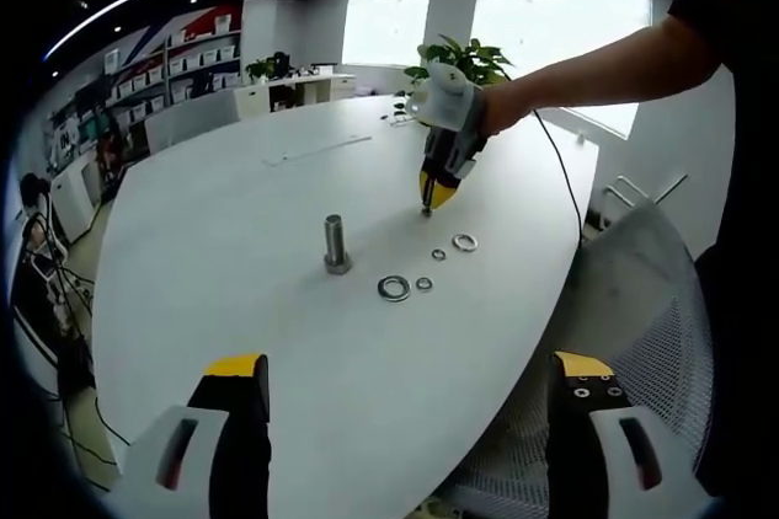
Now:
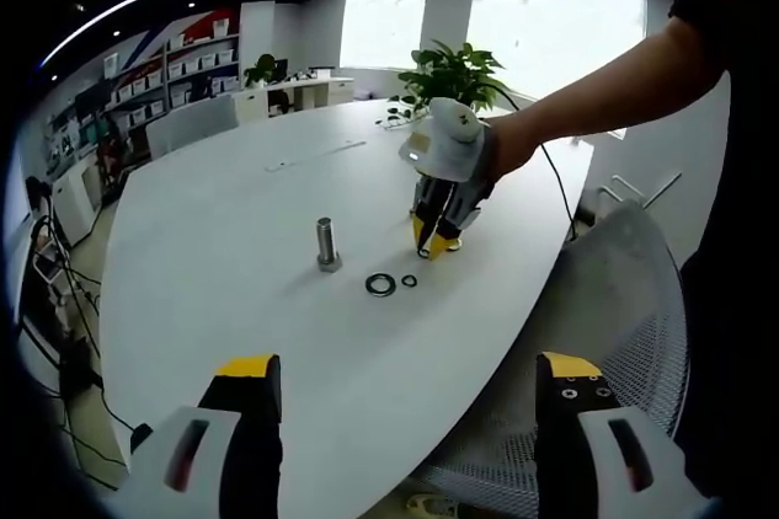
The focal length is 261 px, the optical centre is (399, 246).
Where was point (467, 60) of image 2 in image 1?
[474, 56]
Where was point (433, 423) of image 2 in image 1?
[455, 438]
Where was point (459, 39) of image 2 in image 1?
[465, 36]
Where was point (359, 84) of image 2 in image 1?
[362, 81]
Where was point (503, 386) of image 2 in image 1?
[526, 396]
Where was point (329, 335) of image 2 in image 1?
[339, 343]
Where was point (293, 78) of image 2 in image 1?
[295, 74]
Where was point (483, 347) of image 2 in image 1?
[504, 354]
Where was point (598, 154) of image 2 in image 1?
[603, 154]
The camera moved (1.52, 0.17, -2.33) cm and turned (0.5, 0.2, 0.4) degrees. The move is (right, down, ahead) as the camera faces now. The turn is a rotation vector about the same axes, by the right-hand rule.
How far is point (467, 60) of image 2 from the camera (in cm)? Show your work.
In image 1: (474, 56)
Lens distortion: too large to triangulate
Estimated depth ≈ 74.3 cm
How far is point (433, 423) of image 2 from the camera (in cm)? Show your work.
In image 1: (455, 438)
Lens distortion: too large to triangulate
Estimated depth ≈ 18.2 cm
